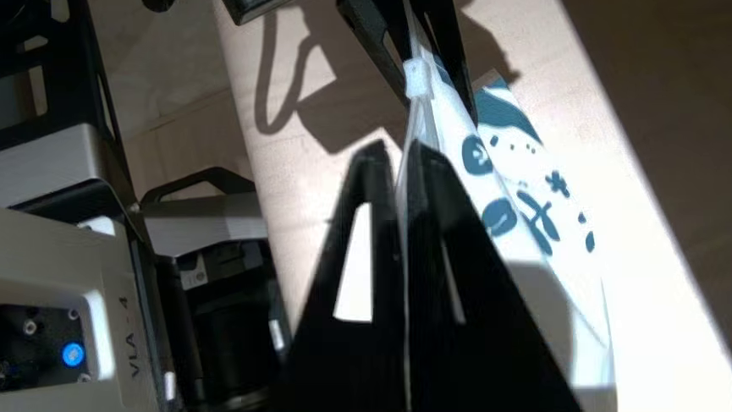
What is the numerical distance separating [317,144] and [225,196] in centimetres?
63.2

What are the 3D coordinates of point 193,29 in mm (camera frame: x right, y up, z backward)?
(-429, 440, -1324)

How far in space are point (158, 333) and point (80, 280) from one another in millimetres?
102

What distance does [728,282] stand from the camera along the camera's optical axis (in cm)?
27.5

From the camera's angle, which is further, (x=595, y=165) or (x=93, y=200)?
(x=93, y=200)

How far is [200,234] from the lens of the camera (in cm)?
89.6

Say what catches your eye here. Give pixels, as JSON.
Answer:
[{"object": "slider", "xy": [420, 80]}]

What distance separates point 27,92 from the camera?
1.609 ft

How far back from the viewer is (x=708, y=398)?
0.873ft

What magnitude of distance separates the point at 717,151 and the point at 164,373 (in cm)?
41.4

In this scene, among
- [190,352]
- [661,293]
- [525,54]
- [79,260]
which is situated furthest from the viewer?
[190,352]

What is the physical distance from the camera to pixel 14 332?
1.480 feet

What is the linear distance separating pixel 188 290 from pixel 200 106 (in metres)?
0.517

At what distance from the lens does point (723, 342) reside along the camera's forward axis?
0.885 feet

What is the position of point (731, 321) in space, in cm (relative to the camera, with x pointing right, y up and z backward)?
(17.7, -5.5, -27.1)

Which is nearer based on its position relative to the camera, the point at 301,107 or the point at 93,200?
the point at 301,107

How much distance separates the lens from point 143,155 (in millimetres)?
1269

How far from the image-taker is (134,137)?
1286 millimetres
